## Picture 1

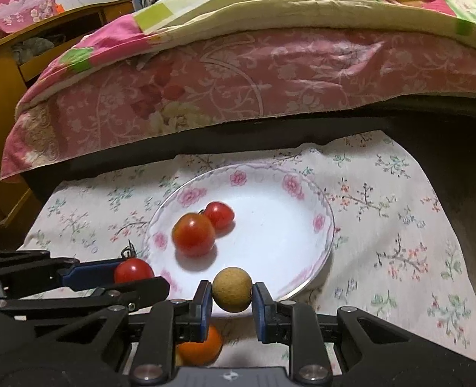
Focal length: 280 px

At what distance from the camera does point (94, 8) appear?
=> ~1.005 m
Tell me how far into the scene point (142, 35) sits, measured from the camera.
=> ~0.321 m
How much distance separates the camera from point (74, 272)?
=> ~0.159 m
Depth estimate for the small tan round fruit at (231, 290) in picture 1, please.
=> ~0.134 m
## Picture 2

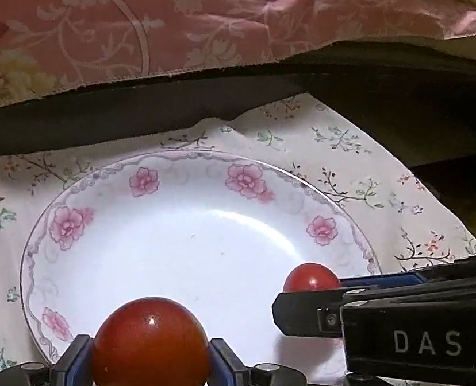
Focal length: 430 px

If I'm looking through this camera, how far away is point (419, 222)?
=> ~0.313 m
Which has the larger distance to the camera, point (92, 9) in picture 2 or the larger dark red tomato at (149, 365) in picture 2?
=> Point (92, 9) in picture 2
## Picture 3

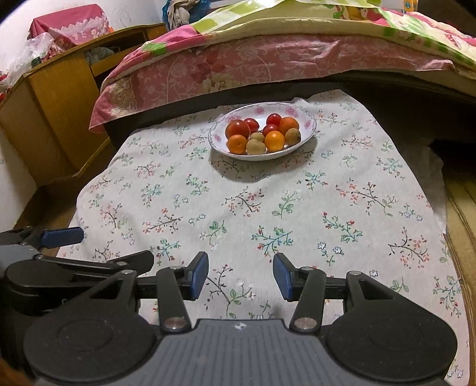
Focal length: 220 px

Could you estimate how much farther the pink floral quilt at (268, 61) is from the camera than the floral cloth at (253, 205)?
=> ~0.123 m
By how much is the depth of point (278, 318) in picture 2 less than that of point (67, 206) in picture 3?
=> 0.658 m
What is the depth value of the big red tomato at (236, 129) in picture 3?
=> ~0.351 m
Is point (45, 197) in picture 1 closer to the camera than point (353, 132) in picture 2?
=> Nope
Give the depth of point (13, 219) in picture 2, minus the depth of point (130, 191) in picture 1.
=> -0.154 m
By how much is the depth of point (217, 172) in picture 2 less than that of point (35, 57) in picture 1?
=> 0.470 m
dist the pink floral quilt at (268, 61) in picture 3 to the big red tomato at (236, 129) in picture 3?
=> ~0.212 m
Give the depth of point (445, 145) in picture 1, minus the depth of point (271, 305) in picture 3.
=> 0.153 m
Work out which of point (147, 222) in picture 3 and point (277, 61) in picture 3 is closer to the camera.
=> Point (147, 222) in picture 3
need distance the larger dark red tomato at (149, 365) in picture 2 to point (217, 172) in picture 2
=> ~0.176 m
